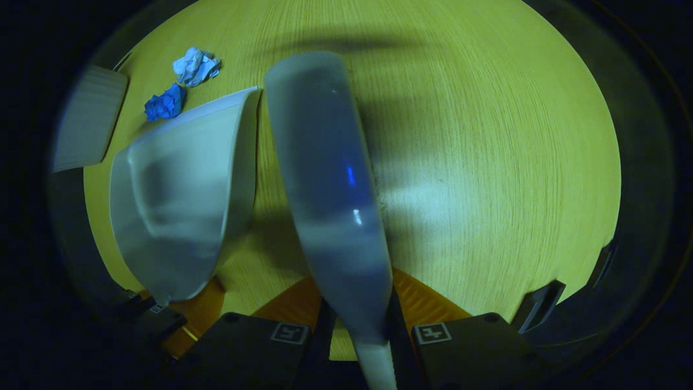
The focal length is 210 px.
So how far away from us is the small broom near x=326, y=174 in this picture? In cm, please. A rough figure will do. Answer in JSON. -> {"answer_cm": 8}
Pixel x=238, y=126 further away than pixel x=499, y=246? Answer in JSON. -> {"answer": false}
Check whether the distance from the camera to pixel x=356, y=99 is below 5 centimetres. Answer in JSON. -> {"answer": false}
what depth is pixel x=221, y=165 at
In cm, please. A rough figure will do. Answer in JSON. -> {"answer_cm": 13}
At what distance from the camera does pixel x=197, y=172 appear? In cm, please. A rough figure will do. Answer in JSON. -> {"answer_cm": 14}
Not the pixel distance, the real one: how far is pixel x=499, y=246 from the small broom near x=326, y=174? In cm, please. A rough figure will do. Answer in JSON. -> {"answer_cm": 15}
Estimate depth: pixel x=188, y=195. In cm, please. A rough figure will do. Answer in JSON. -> {"answer_cm": 14}
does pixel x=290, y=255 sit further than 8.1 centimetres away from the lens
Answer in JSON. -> {"answer": true}
